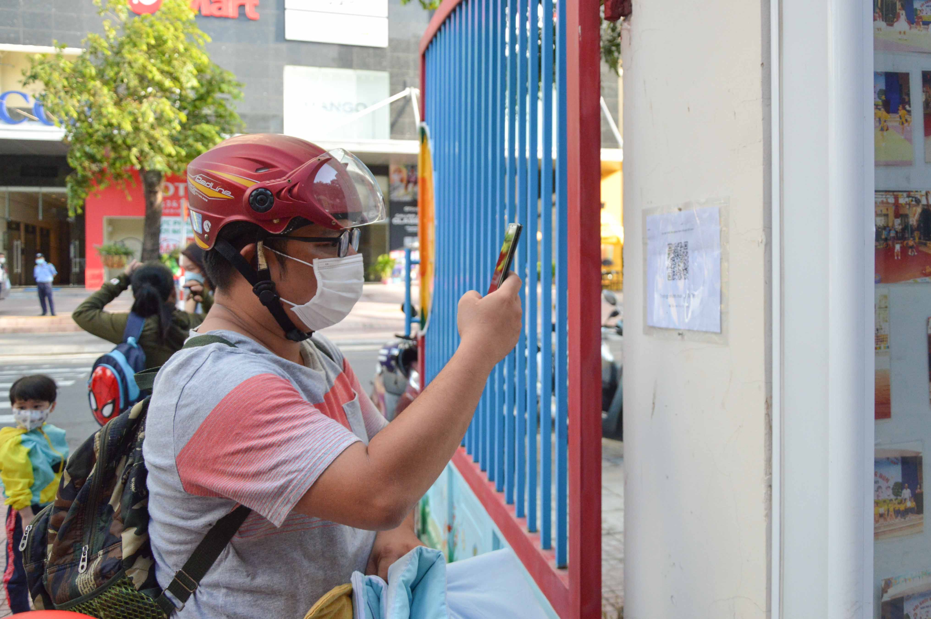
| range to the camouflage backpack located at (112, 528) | 166.7 cm |
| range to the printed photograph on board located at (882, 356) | 140.8 cm |
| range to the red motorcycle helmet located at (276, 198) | 164.2 cm |
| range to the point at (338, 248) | 174.7 cm |
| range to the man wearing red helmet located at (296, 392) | 152.4 cm |
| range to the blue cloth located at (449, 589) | 181.4 cm |
